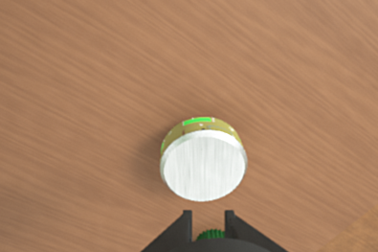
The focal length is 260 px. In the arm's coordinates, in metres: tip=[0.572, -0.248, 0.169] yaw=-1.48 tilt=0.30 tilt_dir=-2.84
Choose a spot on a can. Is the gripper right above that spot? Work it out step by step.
Can: at (202, 159)
Where the gripper would land: (196, 145)
Gap right in the picture: about 0.006 m
Gap up in the picture: about -0.015 m
Picture right, in the arm's axes = (cos(yaw), sin(yaw)) = (cos(-1.48), sin(-1.48)) = (0.091, -0.996)
Picture up, in the arm's axes = (-sin(yaw), cos(yaw)) = (0.996, 0.091)
Move = gap right * picture right + gap up * picture up = 0.006 * (0.091, -0.996) + (-0.015) * (0.996, 0.091) = (-0.014, -0.007) m
Target = tip + move = (0.572, -0.248) + (-0.014, -0.007) = (0.558, -0.255) m
Length of the move = sqrt((-0.014)^2 + (-0.007)^2) = 0.016 m
Lined up (within 0.02 m)? 0.016 < 0.02, so yes
